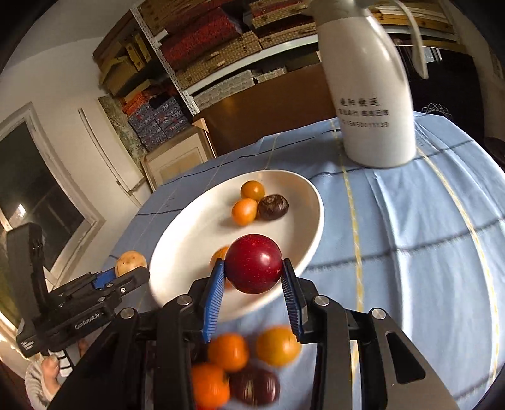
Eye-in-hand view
- When you look at this picture and think about how far things are from the camera, which would you say is nearer, the white plate or the red fruit at (253,262)?
- The red fruit.
- To grasp the red fruit at (253,262), what opening width is needed?
- 0.036 m.
- For a two-finger grasp, how wide is the dark fruit at (272,207)?
- 0.042 m.
- Please estimate how far the red fruit at (253,262) lies from the tall white thermos jug at (365,74).
- 0.264 m.
- How far away does the tall white thermos jug sit from the point where this was shot?
- 0.172 m.
- Please report the distance between the lens and the dark fruit at (272,207).
- 0.256 m.
